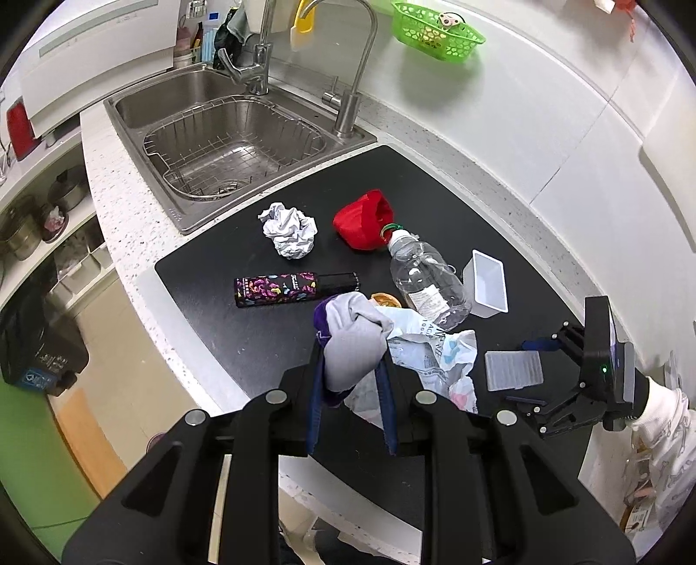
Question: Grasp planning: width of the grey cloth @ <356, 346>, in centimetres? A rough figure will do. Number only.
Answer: 2

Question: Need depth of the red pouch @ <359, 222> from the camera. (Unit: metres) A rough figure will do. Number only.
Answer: 0.28

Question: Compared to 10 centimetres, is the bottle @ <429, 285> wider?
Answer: nope

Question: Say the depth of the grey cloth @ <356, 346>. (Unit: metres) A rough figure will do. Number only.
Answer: 0.10

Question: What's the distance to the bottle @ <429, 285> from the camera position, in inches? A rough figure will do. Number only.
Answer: 11

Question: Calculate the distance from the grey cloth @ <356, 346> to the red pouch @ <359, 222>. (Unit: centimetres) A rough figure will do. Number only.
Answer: 20

